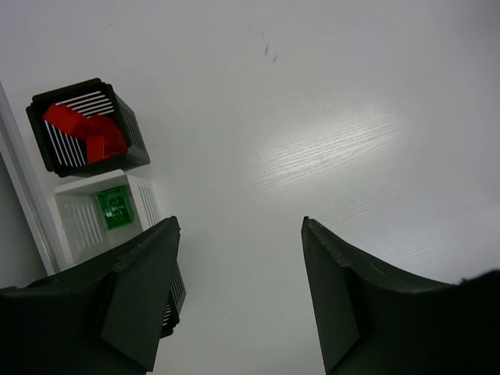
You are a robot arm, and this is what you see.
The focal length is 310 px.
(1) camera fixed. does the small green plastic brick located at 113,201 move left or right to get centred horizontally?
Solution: right
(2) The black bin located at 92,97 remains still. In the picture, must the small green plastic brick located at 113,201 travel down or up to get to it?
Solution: up
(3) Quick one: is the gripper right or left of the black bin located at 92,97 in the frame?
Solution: right
